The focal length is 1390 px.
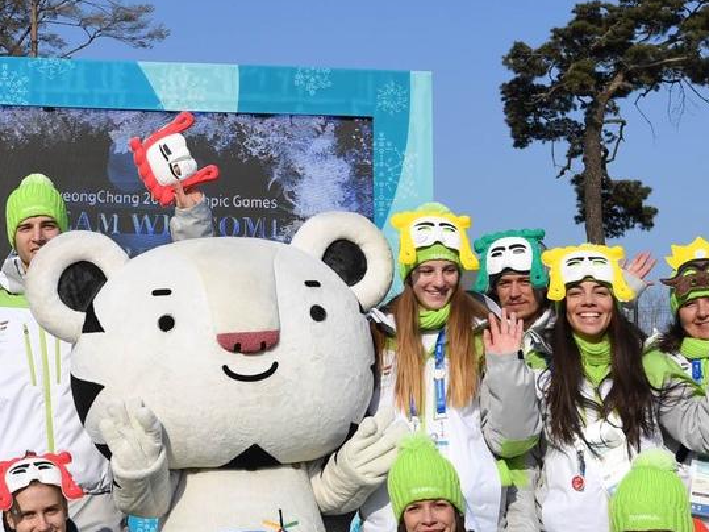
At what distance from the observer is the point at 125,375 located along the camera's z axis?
445 centimetres

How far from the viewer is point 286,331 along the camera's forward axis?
450 centimetres

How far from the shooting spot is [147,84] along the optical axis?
1171 cm

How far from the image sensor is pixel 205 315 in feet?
14.6

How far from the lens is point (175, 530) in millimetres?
4446

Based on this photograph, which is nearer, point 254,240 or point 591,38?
point 254,240

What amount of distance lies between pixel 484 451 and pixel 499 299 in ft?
2.12

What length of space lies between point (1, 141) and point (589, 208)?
1523 cm

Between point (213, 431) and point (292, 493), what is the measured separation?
35cm

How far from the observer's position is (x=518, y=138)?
2563 centimetres

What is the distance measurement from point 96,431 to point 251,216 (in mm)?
7387

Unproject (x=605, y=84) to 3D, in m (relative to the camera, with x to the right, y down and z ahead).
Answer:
(4.26, -3.10, 24.62)

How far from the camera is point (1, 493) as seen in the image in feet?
14.3

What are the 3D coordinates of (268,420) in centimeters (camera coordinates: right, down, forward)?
(-28, 49, 442)

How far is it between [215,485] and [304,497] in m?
0.30

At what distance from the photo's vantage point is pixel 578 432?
16.2 ft

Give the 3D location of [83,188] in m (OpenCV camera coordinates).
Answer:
(-2.28, -0.65, 11.53)

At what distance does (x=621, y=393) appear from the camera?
4947 millimetres

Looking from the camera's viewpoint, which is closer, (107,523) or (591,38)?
(107,523)

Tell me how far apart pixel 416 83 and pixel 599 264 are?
7.18 meters
